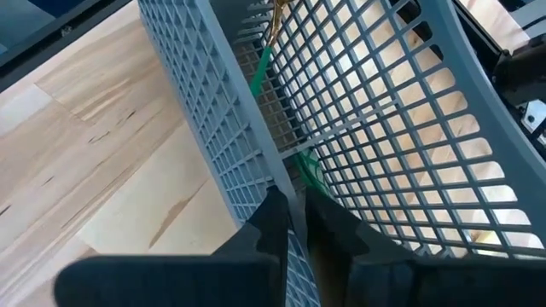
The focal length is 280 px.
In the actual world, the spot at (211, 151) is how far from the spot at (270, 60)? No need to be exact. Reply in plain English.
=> Going straight from the spot at (211, 151) to the spot at (270, 60) covers 10 cm.
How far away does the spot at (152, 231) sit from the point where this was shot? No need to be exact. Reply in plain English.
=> The spot at (152, 231) has a depth from the camera of 19 cm.
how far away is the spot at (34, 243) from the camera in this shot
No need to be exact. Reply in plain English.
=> Seen from the camera, the spot at (34, 243) lies at a depth of 16 cm.
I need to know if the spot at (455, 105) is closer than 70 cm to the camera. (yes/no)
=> yes
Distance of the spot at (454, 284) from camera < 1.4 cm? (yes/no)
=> no
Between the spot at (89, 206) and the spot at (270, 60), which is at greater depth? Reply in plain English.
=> Of the spot at (89, 206) and the spot at (270, 60), the one farther from the camera is the spot at (270, 60).
